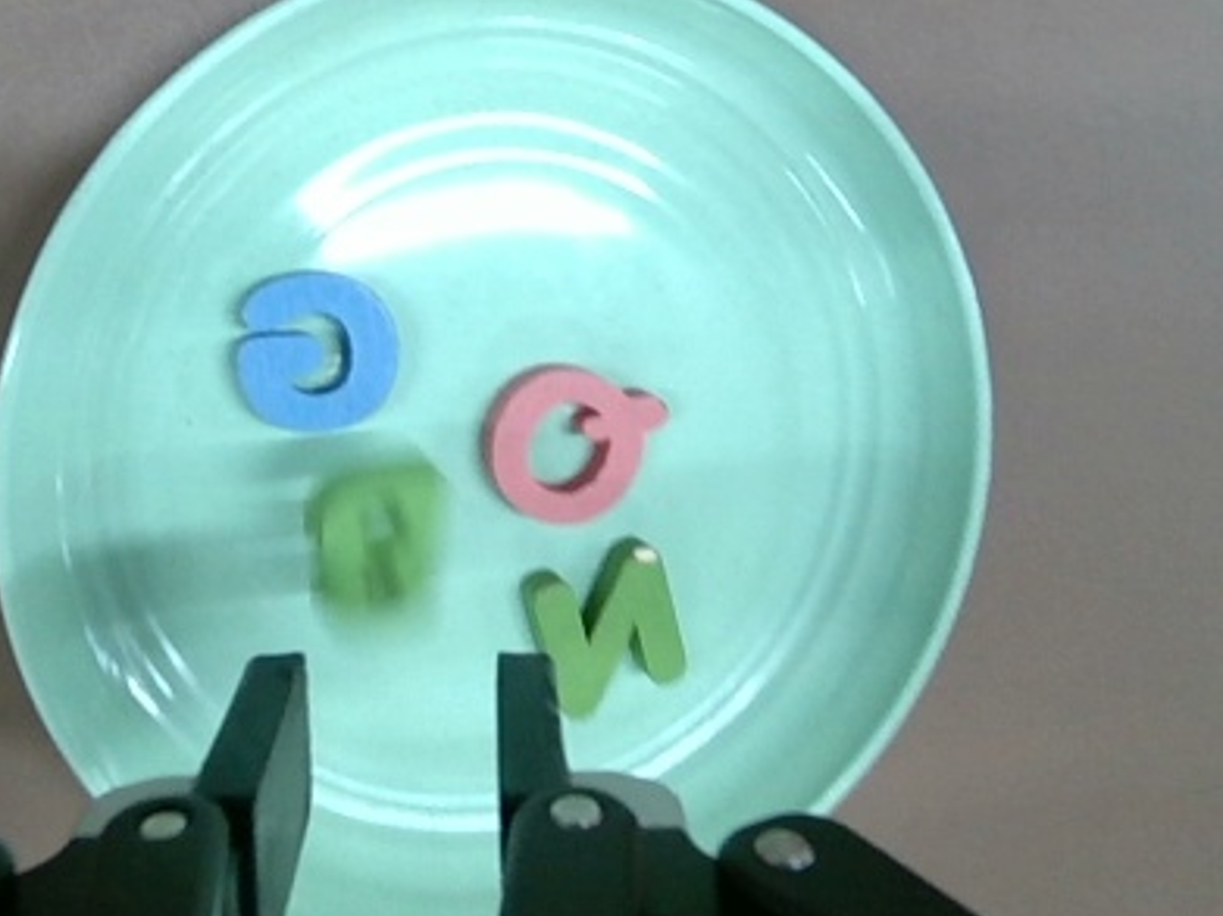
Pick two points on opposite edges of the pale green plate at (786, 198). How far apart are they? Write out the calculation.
Real size ≈ 19.6 cm
Edge pixels: (12, 647), (952, 227)
Size in the image = √((952 − 12)² + (647 − 227)²) = 1030 px
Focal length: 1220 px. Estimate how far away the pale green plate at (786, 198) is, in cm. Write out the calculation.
Distance from the camera = focal length × real size / size in the image = 1220 × 19.6 / 1030 = 23.2 cm
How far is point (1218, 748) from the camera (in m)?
0.306
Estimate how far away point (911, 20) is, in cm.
26.9
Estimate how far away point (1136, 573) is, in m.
0.296
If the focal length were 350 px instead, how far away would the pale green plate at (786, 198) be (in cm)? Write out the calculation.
Distance from the camera = focal length × real size / size in the image = 350 × 19.6 / 1030 = 6.7 cm
